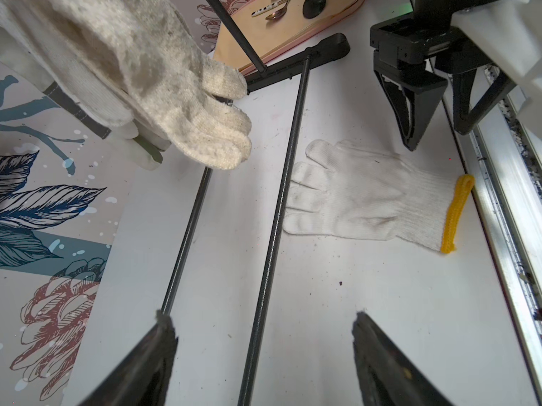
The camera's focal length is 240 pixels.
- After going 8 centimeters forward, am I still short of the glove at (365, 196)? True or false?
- true
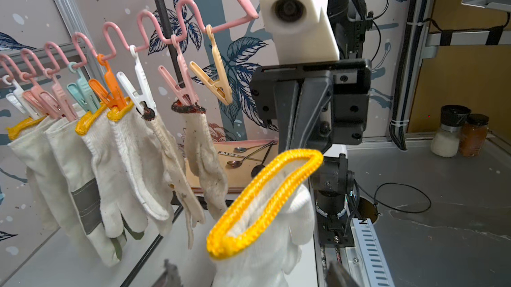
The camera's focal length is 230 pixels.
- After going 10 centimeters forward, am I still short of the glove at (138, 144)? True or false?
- true
